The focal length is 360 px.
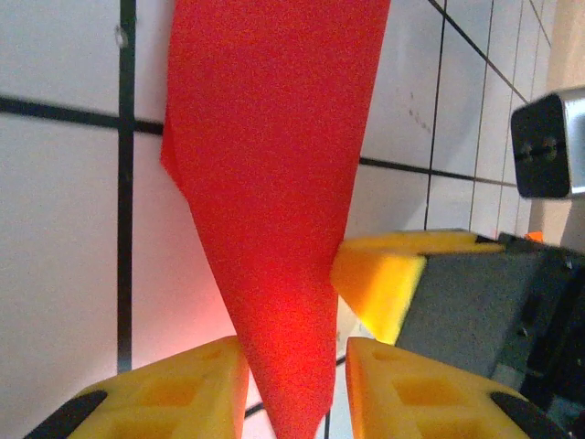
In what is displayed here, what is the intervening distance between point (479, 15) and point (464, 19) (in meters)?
0.04

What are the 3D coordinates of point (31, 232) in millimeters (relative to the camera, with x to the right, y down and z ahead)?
(-58, 2, 80)

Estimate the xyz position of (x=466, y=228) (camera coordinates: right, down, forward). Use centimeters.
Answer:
(15.2, 0.6, 31.1)

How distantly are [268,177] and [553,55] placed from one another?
616 millimetres

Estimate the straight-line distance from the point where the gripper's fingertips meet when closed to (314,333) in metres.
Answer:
0.06

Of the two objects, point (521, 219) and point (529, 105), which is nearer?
point (529, 105)

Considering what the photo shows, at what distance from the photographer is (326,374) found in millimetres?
166

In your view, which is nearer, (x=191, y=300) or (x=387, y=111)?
(x=191, y=300)

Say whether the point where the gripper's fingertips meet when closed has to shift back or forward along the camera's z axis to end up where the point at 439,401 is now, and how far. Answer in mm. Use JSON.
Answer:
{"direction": "back", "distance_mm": 23}

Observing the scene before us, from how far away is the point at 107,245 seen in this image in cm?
9.2

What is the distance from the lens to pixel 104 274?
0.303ft

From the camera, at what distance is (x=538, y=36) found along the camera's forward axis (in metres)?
0.45

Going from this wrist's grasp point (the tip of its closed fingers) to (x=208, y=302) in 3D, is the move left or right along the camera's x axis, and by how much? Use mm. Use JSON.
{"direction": "left", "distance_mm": 28}

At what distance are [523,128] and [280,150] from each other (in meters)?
0.11

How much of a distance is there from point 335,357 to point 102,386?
122mm

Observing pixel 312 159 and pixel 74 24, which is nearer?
pixel 74 24

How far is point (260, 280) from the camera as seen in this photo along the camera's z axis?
5.11 inches

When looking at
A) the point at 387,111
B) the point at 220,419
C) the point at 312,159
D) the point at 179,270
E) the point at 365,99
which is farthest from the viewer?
the point at 387,111

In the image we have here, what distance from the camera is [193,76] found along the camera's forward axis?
0.10 meters

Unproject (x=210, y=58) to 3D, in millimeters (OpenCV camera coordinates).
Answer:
(-24, -48, 106)

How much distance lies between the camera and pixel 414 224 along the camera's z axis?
22.9 cm

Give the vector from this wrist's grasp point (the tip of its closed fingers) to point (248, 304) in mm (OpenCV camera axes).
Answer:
(-16, -5, 34)

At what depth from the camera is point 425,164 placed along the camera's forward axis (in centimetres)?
23.2

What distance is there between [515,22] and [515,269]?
1.176 feet

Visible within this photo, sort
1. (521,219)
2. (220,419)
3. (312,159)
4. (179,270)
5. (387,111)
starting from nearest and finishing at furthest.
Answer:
(220,419), (179,270), (312,159), (387,111), (521,219)

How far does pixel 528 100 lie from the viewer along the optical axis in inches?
17.35

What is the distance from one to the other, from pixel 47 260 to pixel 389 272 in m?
0.10
